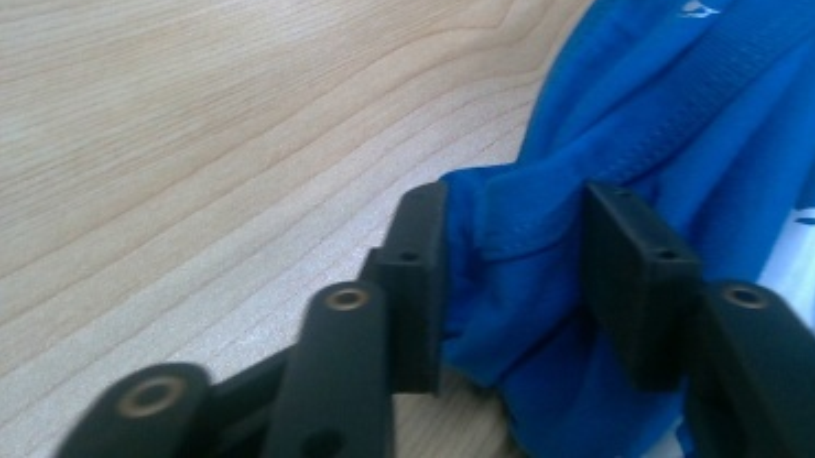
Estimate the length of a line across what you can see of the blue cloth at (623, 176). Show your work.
True span ≈ 5.1 cm
Edge pixels: (532, 124), (765, 258)
Span in pixels = sqrt((765 - 532)^2 + (258 - 124)^2) = 269 px
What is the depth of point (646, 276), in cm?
7.0
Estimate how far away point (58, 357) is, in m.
0.107
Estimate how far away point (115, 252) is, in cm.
12.0
